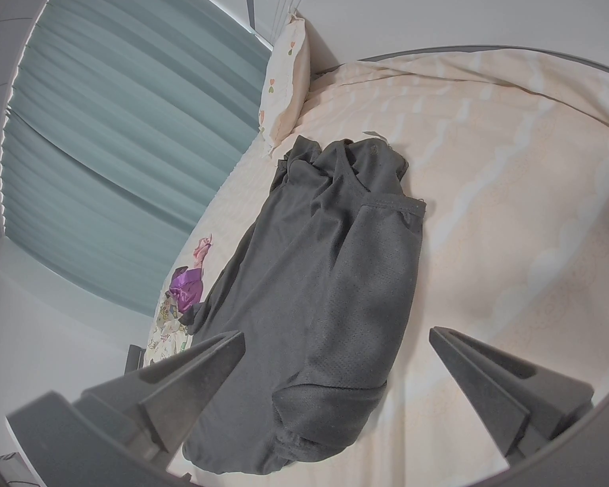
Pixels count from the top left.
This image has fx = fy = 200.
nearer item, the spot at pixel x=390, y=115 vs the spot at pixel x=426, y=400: The spot at pixel x=426, y=400.
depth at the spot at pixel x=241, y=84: 1.21 metres.
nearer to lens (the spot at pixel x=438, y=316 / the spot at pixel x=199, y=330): The spot at pixel x=438, y=316.
